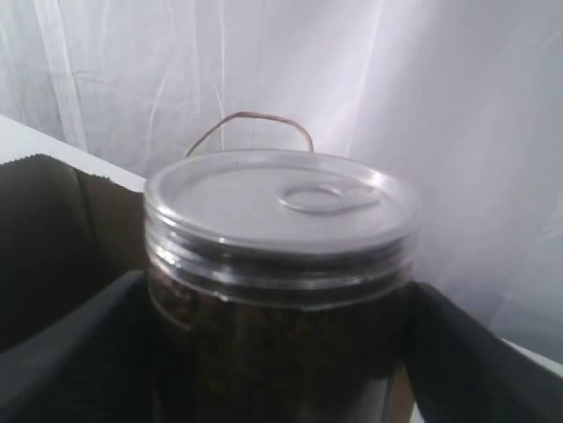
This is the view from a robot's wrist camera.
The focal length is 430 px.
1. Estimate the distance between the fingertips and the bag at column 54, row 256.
Distance is 18.4 centimeters.
